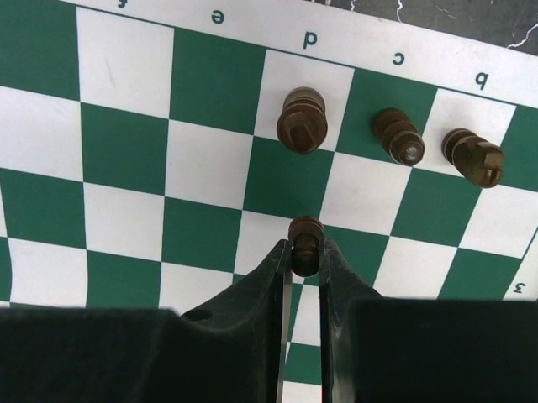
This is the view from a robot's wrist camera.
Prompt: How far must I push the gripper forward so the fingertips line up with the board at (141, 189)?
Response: I'd say 3.3 centimeters.

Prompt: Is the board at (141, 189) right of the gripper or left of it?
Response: For the board at (141, 189), it's left.

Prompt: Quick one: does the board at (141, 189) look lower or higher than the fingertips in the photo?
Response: The board at (141, 189) is higher in the photo.

